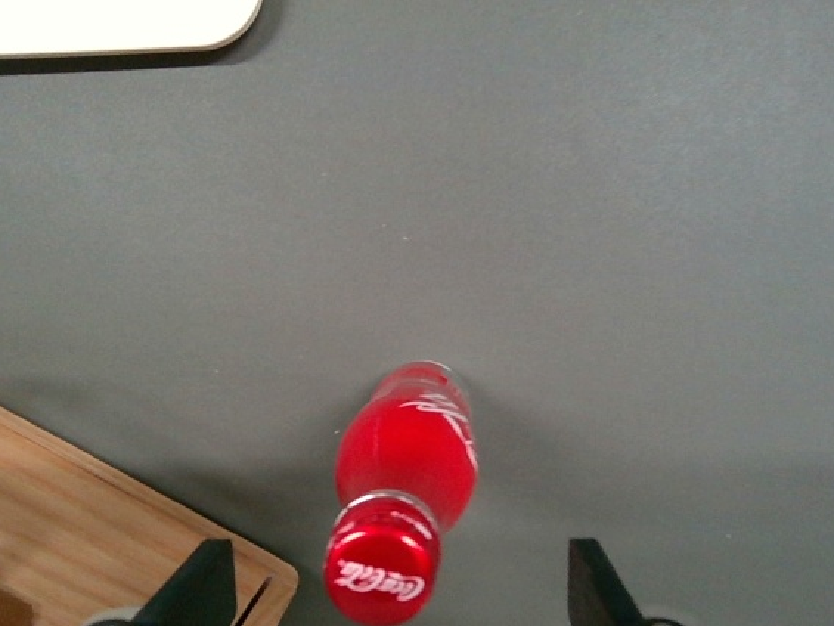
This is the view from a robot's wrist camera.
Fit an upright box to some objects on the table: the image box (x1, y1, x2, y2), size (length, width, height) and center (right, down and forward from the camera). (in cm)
- red Coca-Cola bottle: [325, 362, 477, 626]; [4.8, 4.4, 17.1]; [-0.3, 5.0, 22.6] cm

